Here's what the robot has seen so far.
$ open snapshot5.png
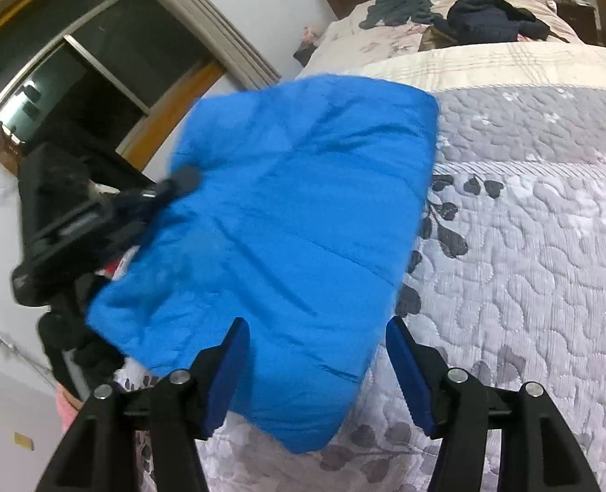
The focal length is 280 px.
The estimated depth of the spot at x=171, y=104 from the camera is 149.4 centimetres.
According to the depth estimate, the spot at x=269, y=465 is 19.2 centimetres from the camera.
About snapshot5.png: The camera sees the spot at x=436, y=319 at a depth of 18.5 centimetres.
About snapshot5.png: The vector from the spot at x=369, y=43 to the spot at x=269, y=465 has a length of 187.9 centimetres.
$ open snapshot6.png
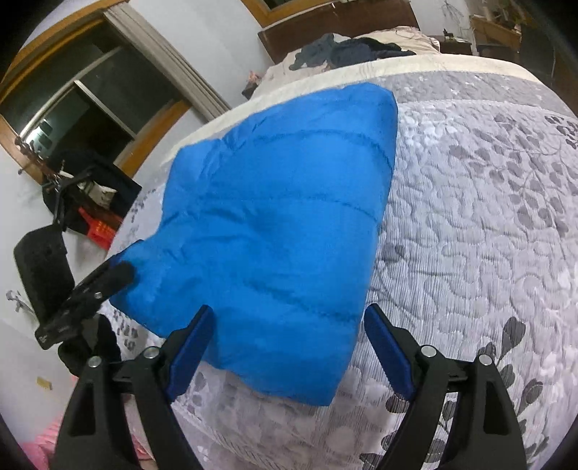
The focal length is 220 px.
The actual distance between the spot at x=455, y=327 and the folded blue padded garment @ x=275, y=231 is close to 15.1 centimetres.
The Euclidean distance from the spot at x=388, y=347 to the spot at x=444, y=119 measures 30.4 centimetres.
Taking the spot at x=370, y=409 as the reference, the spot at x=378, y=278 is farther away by 5.0 centimetres.
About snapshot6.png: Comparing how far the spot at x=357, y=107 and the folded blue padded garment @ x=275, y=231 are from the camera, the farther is the spot at x=357, y=107.
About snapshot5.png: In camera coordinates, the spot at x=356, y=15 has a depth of 158.5 centimetres.
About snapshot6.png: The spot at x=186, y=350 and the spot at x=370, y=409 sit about 14.1 centimetres from each other.
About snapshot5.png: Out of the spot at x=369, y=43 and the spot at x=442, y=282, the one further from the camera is the spot at x=369, y=43.
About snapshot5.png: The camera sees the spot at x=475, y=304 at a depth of 17.2 centimetres.
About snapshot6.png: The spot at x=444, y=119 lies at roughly 21.0 centimetres from the camera.
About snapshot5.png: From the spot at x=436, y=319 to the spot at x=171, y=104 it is 188.9 centimetres.
